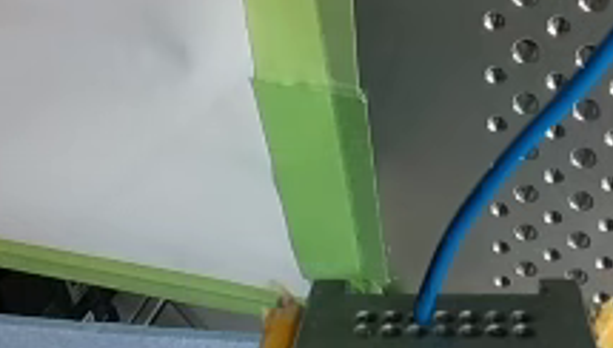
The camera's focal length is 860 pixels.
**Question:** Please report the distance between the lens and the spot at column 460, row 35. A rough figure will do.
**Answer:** 28 cm.

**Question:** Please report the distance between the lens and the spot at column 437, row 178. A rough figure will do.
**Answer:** 32 cm.

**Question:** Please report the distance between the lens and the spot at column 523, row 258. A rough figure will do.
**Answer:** 33 cm.

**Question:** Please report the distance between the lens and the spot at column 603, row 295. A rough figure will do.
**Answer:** 33 cm.

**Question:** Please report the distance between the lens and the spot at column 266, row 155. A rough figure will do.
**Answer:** 35 cm.

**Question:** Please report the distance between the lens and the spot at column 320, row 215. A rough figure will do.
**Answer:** 36 cm.

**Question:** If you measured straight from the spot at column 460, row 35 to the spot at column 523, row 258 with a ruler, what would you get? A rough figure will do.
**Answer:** 10 cm.

